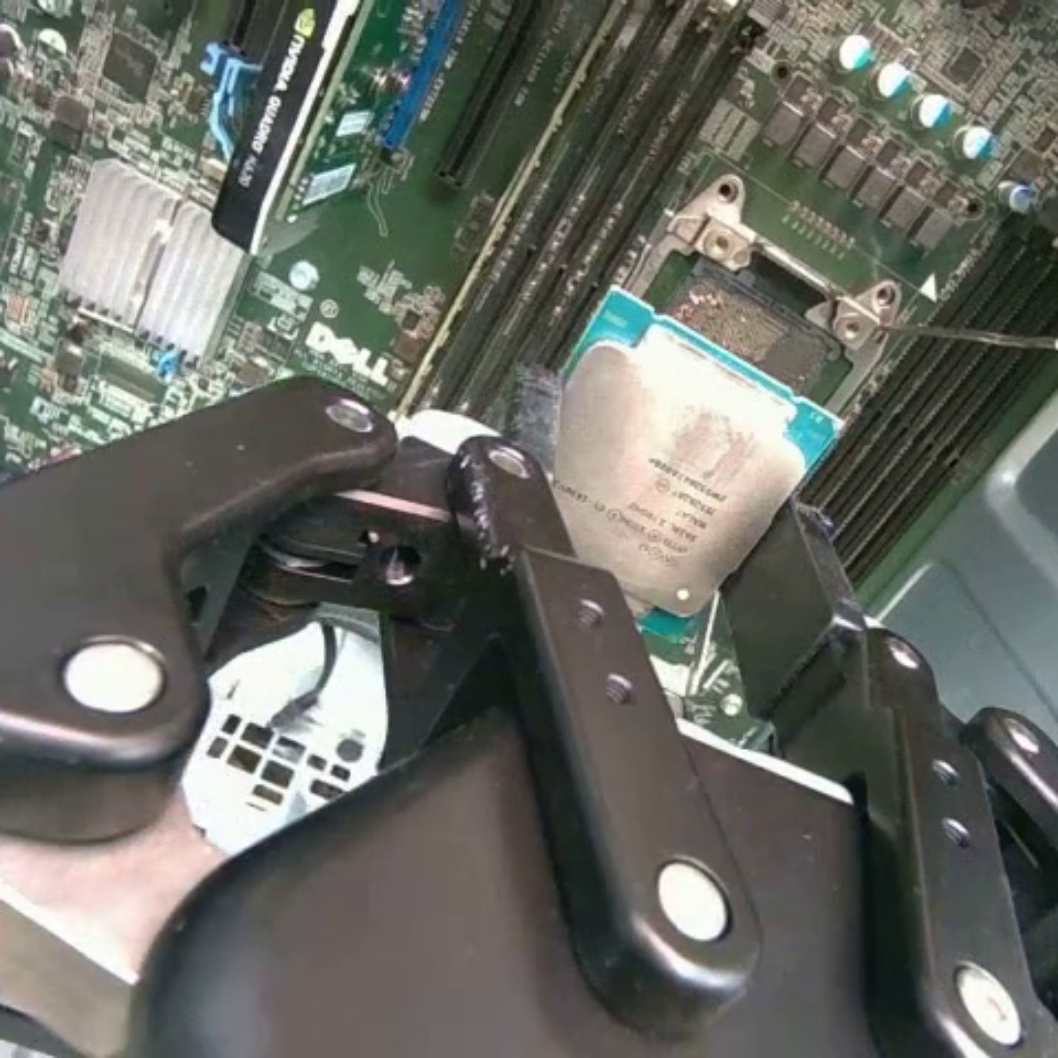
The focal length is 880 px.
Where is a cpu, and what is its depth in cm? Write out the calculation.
Pixel: (688, 492)
Opposite edges: (560, 408), (761, 532)
Size in the image = sqrt((761 - 560)^2 + (532 - 408)^2) = 236 px
Actual size ≈ 4.0 cm
Distance from the camera = focal length * actual size / size in the image = 880 * 4.0 / 236 = 14.9 cm
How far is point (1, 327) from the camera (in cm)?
26.3
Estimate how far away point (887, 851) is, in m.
0.08
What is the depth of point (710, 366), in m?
0.14
